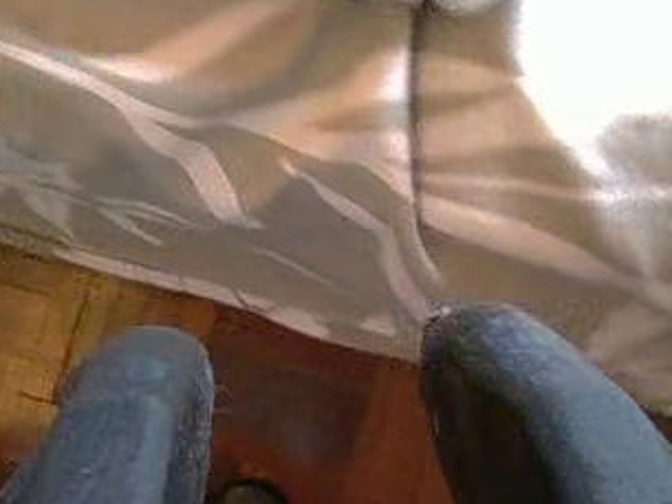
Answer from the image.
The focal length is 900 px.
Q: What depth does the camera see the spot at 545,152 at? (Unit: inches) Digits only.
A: 10.0
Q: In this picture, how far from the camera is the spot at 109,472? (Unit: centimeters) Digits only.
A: 6.4
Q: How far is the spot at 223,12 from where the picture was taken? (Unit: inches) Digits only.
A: 9.5
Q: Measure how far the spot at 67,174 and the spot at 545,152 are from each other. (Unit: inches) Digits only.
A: 5.8
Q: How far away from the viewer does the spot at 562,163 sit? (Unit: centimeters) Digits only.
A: 25.5
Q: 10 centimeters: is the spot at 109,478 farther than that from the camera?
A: no
